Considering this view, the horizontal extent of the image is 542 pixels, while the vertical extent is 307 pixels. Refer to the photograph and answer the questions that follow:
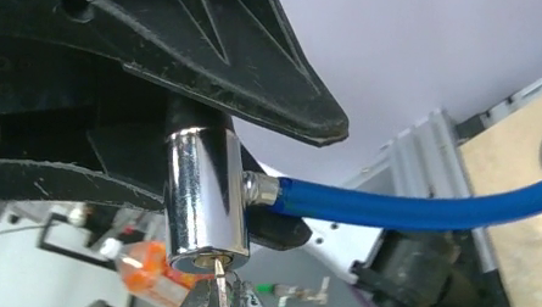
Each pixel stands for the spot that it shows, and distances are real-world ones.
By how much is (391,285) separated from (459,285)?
9.7cm

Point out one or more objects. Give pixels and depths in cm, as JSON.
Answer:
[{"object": "small key", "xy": [219, 289], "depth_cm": 12.4}]

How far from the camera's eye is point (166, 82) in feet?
0.49

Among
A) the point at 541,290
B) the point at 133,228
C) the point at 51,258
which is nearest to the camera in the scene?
the point at 541,290

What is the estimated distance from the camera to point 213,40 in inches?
6.21

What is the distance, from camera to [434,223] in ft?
0.56

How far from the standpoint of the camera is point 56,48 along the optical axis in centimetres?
17.6

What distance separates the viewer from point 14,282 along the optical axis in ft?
8.60

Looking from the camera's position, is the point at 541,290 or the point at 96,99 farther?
the point at 541,290

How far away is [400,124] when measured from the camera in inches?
29.67

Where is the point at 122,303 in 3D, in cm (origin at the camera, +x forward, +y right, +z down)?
(298.9, -87.6, 88.3)

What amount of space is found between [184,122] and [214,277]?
0.157 feet

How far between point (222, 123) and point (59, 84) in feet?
0.22

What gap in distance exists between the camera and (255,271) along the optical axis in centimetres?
84.0

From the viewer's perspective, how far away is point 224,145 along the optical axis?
0.15 metres

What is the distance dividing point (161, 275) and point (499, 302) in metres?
0.50

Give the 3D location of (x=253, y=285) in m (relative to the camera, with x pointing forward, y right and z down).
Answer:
(0.817, -0.028, 0.208)

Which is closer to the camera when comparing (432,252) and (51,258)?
(432,252)
